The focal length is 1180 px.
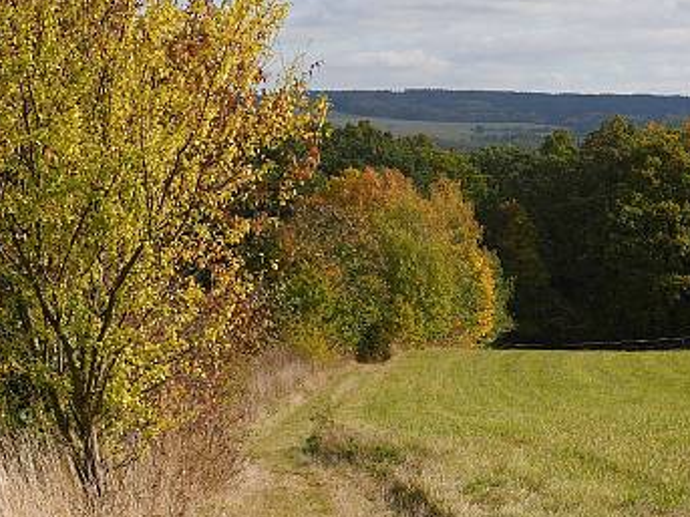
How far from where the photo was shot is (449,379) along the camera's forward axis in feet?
145

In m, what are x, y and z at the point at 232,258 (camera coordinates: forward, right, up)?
(12.87, -1.21, 0.01)

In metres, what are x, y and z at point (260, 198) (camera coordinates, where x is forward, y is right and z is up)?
(13.51, -0.95, 0.69)

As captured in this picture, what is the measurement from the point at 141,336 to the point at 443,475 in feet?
18.7

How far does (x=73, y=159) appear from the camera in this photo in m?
10.5

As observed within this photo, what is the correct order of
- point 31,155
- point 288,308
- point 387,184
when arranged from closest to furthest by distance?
point 31,155, point 288,308, point 387,184

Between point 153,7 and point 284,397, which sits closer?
point 153,7

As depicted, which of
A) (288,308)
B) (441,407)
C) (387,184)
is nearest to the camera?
(441,407)

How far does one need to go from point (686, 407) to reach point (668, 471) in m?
14.5

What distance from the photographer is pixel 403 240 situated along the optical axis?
5724 cm

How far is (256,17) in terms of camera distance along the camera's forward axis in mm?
12040

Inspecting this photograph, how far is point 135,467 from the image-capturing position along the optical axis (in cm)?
1213

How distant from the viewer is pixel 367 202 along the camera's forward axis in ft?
199

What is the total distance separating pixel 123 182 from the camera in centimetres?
1078

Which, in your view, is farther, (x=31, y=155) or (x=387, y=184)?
(x=387, y=184)

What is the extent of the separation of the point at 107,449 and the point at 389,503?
406 centimetres

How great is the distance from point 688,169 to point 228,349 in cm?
5860

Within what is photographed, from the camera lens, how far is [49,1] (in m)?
10.9

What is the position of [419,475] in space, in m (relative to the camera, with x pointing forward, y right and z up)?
(15.99, 1.01, -2.91)

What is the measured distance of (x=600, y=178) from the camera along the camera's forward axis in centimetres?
7307

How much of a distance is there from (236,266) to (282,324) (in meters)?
31.5

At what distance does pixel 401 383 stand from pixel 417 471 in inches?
1013

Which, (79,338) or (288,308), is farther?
(288,308)
